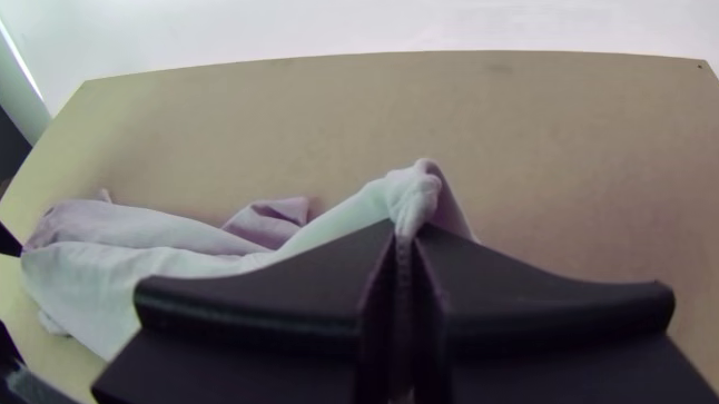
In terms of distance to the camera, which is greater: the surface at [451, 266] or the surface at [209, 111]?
surface at [209, 111]
